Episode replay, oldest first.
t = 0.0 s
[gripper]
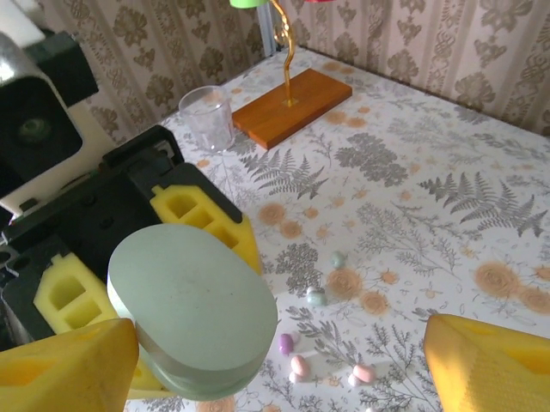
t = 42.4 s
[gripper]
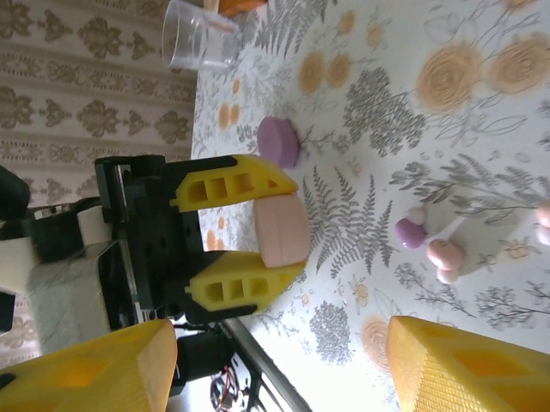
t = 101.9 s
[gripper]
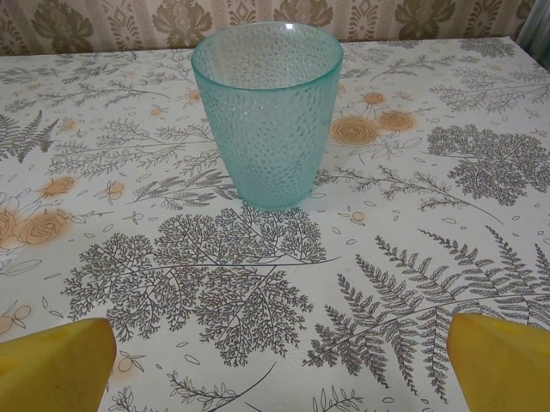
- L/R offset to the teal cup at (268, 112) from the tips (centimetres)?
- My estimate is 0.5 centimeters to the left.
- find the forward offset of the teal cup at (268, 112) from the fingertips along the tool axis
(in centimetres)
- About 9.1 centimeters along the axis.
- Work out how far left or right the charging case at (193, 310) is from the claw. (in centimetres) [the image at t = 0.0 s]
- Estimate: 2.5 centimeters to the left.
